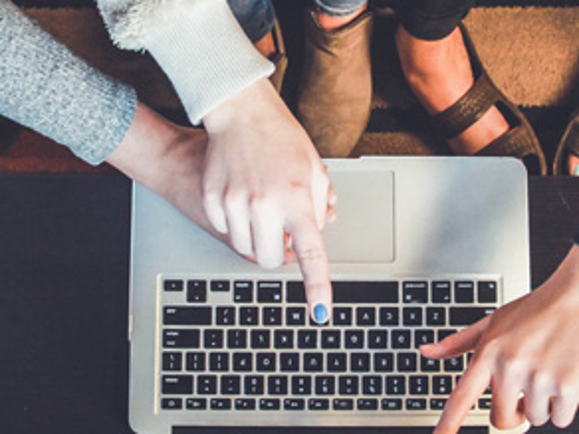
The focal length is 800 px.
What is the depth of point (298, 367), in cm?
60.9
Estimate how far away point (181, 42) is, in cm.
55.8
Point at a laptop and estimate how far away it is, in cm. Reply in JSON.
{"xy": [336, 379], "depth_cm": 60.8}
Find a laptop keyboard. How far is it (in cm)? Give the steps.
Location: (310, 353)
Endpoints: (163, 349), (496, 306)
Span in the image = sqrt((496 - 163)^2 + (349 - 306)^2) = 336 px
Actual span: about 25.6 cm
Distance from the camera = focal length * actual span / span in the image = 800 * 25.6 / 336 = 61.0 cm
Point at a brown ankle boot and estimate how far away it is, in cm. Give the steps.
Location: (336, 84)
Endpoints: (330, 157), (342, 26)
Span in the image = sqrt((342 - 330)^2 + (157 - 26)^2) = 132 px
Actual span: about 15.4 cm
Distance from the camera = focal length * actual span / span in the image = 800 * 15.4 / 132 = 93.3 cm
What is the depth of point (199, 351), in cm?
60.6
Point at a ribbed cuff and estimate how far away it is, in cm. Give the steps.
Location: (207, 58)
Endpoints: (171, 26), (240, 90)
Span in the image = sqrt((240 - 171)^2 + (90 - 26)^2) = 94 px
Actual span: about 6.6 cm
Distance from the camera = focal length * actual span / span in the image = 800 * 6.6 / 94 = 56.2 cm
